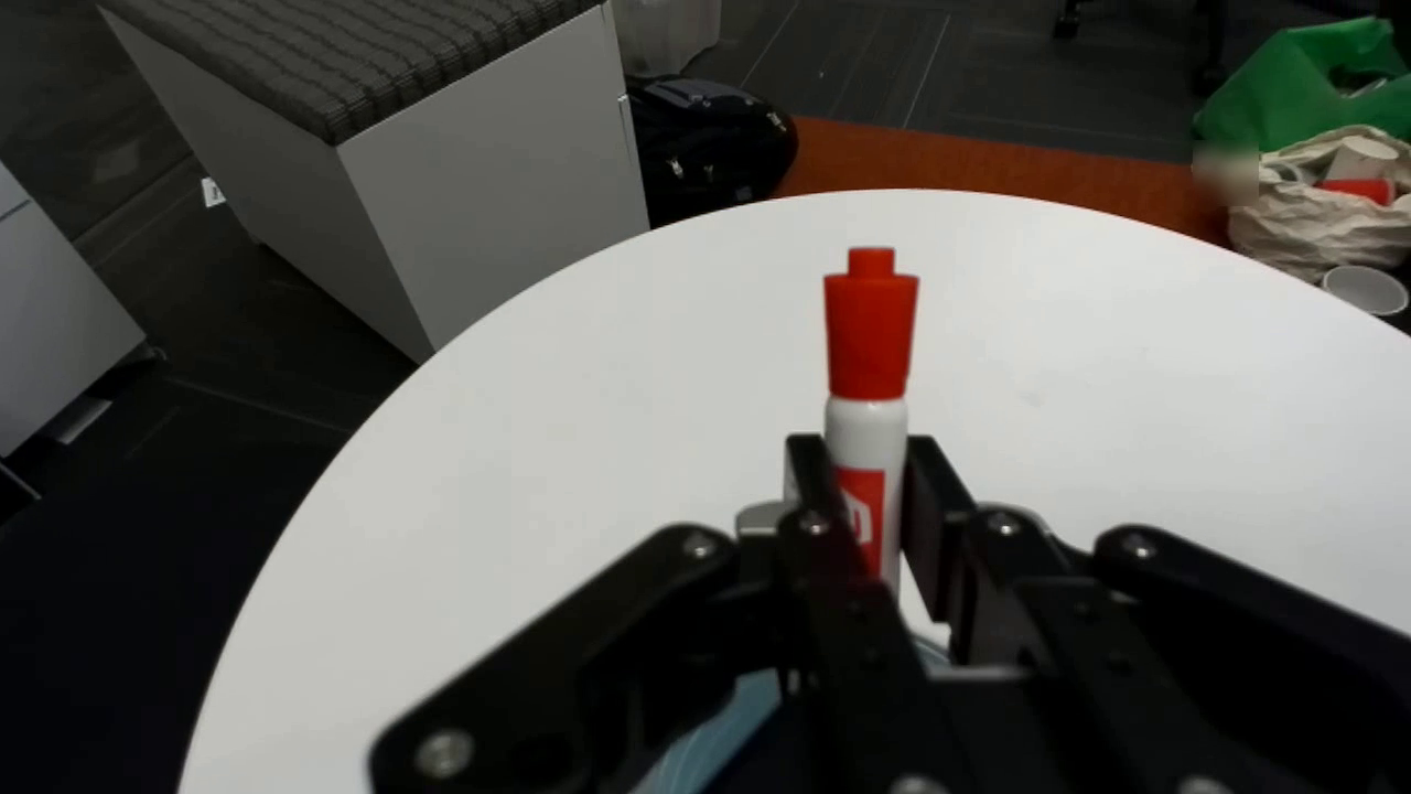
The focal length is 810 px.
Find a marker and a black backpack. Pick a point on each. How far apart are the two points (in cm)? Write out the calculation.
Marker: at (869, 296), depth ≈ 14.7 cm
Black backpack: at (718, 139), depth ≈ 149.2 cm
Difference across the image ≈ 45.9 cm
Depth difference = 149.2 − 14.7 = 134.5 cm
Total distance = √(difference across the image² + depth difference²) = √(45.9² + 134.5²) = 142.1 cm
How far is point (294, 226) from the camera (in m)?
1.293
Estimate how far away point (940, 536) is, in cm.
13.4
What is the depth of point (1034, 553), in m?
0.119
